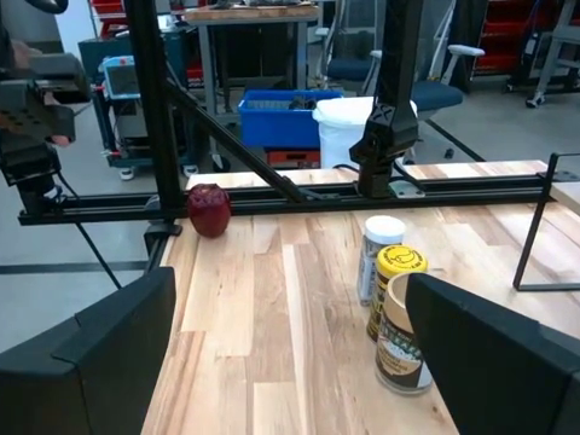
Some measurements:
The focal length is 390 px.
How much do the fingers need to go left or right to get in line with the white-capped jar seen at (384, 227)?
right by 135mm
How far ahead of the fingertips is the white-capped jar seen at (384, 227), measured along the gripper's pointing direction?
about 323mm
